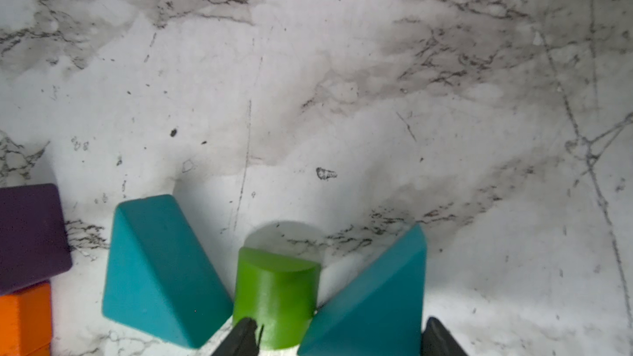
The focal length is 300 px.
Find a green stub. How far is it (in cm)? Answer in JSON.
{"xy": [276, 291], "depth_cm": 11.3}
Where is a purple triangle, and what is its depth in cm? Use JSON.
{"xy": [9, 251], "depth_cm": 12.5}
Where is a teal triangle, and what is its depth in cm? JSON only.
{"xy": [167, 296], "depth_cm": 10.7}
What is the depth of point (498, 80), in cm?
11.3
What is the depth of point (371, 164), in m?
0.122
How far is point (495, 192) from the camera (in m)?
0.115
